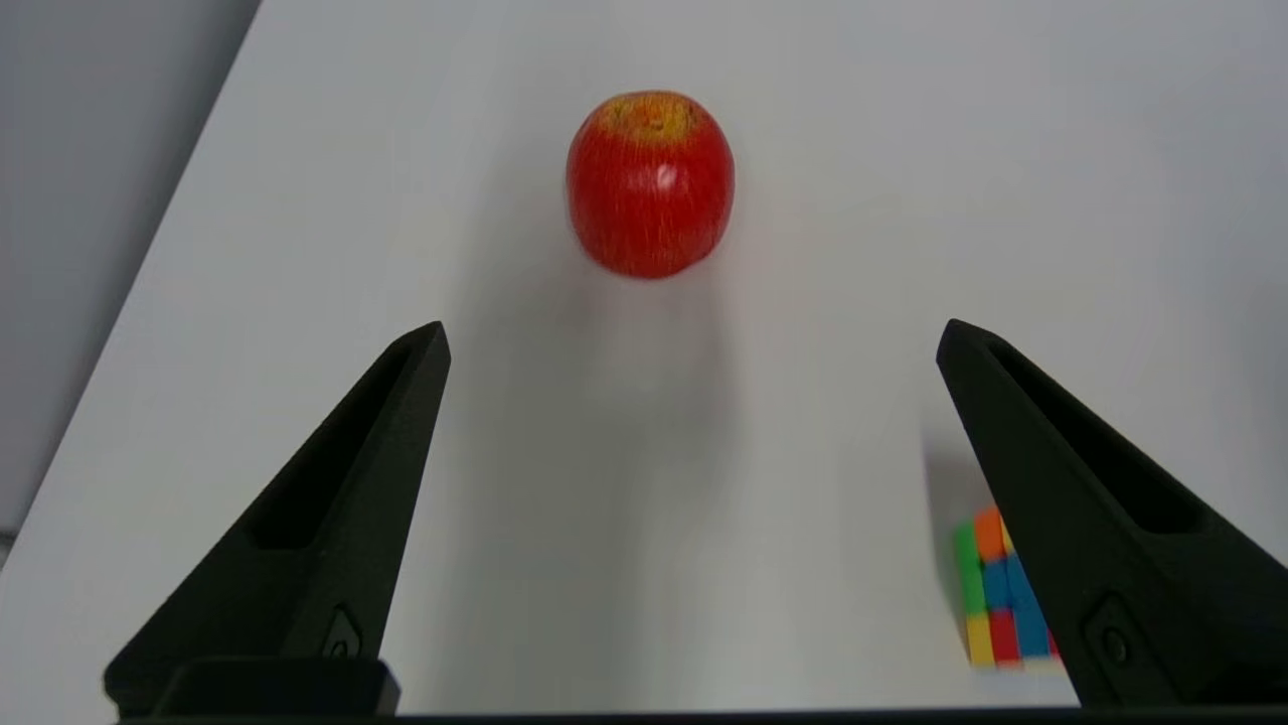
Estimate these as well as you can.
Query: Jaw opening for the apple near (x=650, y=159)?
[a] 39 mm
[b] 74 mm
[c] 261 mm
[d] 139 mm
Result: b
Query: what is distance of the apple near (x=650, y=159) to the camera
[a] 267 mm
[b] 511 mm
Result: a
